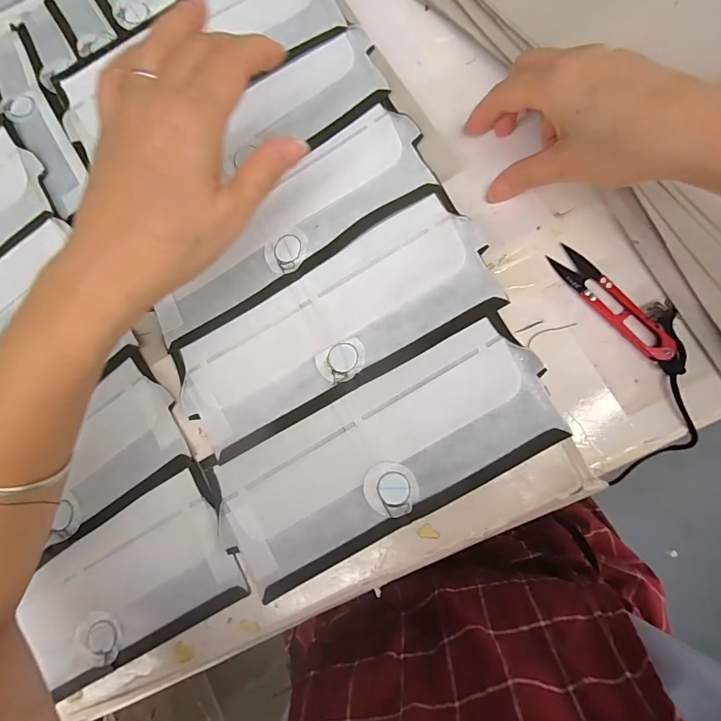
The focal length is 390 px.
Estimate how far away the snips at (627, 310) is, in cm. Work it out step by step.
Edges: (547, 257), (665, 362)
True size ≈ 11.0 cm
Size in pixels = sqrt((665 - 547)^2 + (362 - 257)^2) = 158 px
Depth = focal length * true size / size in pixels = 390 * 11.0 / 158 = 27.2 cm
